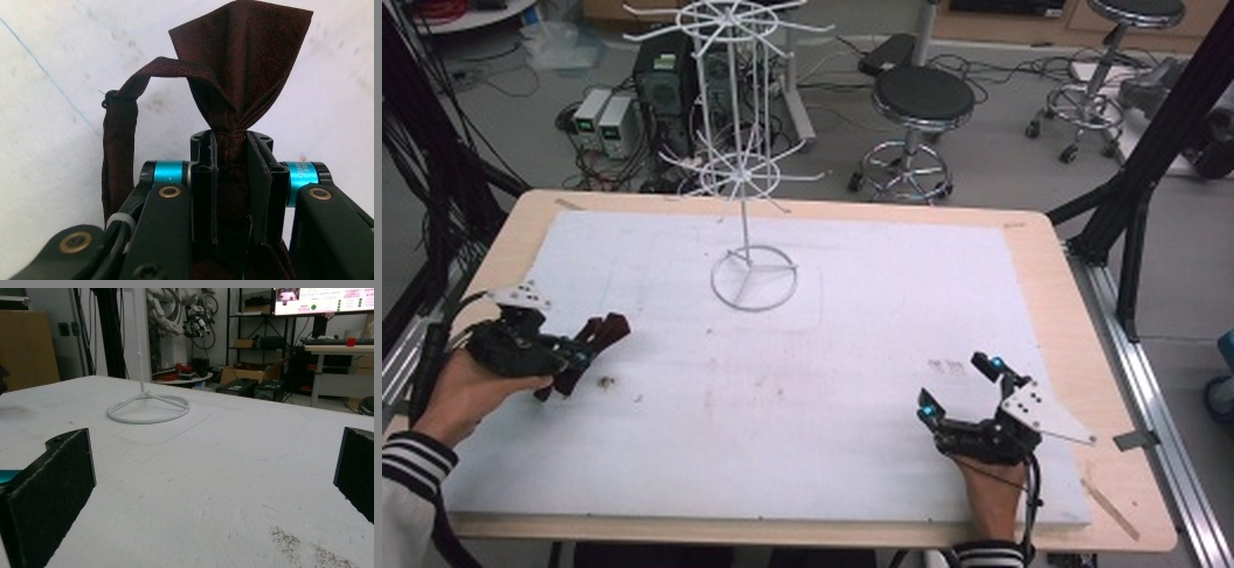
Q1. Which of the point at (56, 133) and the cloth at (238, 70) is at the front, depth-wise?
A1. cloth at (238, 70)

Q2. What depth would a depth sensor at the camera report for the point at (365, 146), in meters? Digits only.
A2. 0.173

Q3. How far is it from the cloth at (238, 70) over to the point at (365, 146), in meters? Digits only.
A3. 0.147

Q4. ok so the point at (118, 182) and the point at (182, 143), which one is further away from the camera in this shot
A4. point at (182, 143)

